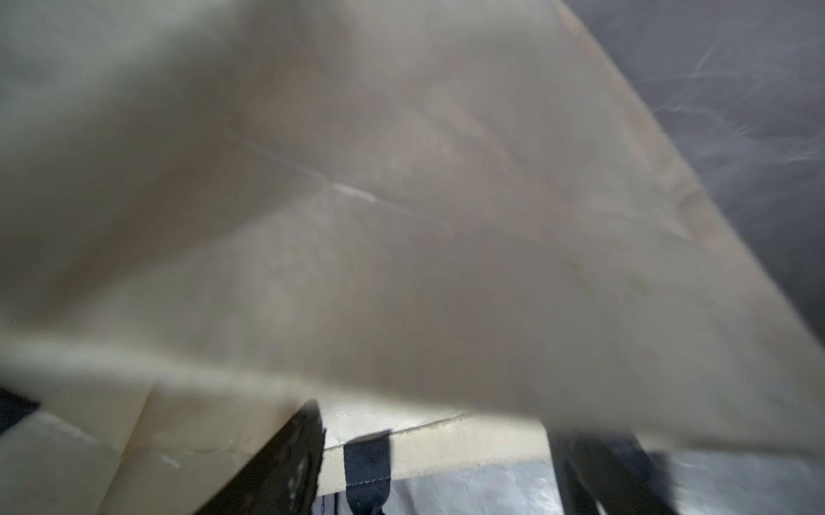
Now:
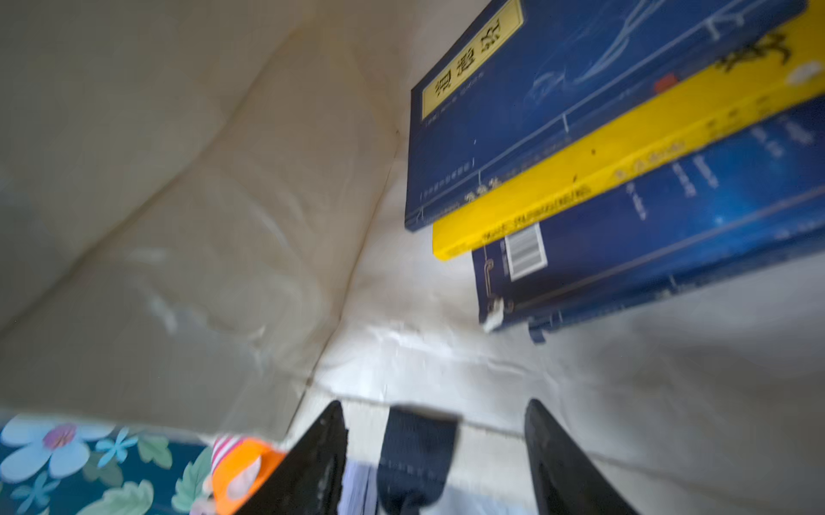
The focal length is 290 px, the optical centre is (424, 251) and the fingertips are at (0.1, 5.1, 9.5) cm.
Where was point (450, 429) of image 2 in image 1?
[384, 441]
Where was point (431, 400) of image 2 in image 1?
[370, 428]
